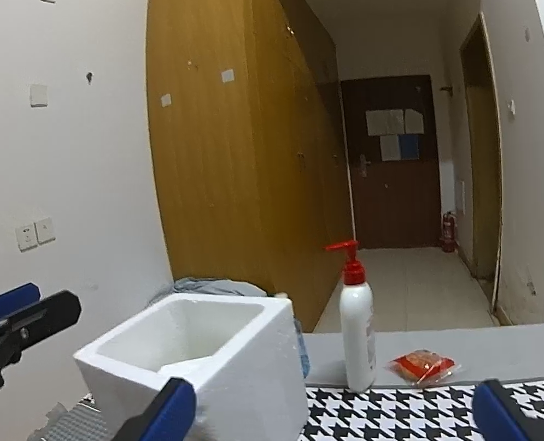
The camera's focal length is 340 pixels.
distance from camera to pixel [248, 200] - 1.53 m
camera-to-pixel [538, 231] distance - 1.17 m
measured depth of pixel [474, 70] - 2.18 m
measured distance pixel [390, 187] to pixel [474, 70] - 1.78 m
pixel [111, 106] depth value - 1.41 m
